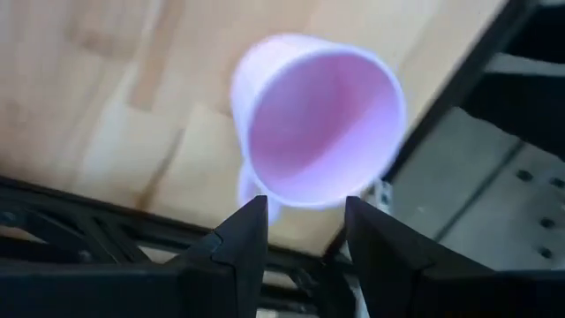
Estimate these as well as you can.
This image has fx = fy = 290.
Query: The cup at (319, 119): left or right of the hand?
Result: Right
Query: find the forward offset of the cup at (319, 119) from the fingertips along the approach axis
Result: Approximately 134 millimeters
